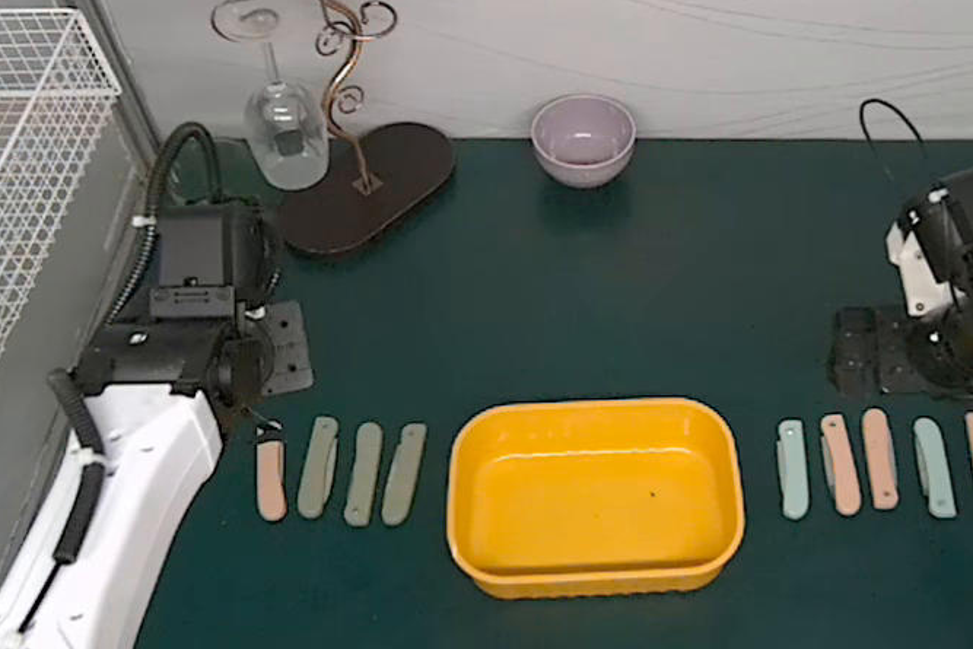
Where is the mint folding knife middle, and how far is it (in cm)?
(937, 483), 96.5 cm
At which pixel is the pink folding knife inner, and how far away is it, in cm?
(843, 470), 96.9 cm
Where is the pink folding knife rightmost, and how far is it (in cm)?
(883, 468), 97.3 cm
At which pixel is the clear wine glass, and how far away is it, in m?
(291, 142), 0.946 m
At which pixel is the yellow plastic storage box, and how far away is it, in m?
(550, 498), 0.960 m
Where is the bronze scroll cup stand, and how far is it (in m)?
(384, 183), 1.181 m
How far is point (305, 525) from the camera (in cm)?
93.8
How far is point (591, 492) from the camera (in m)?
0.962
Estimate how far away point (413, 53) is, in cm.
116.9
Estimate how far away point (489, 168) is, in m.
1.209
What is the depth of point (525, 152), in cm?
118.0
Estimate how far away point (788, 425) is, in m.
0.995
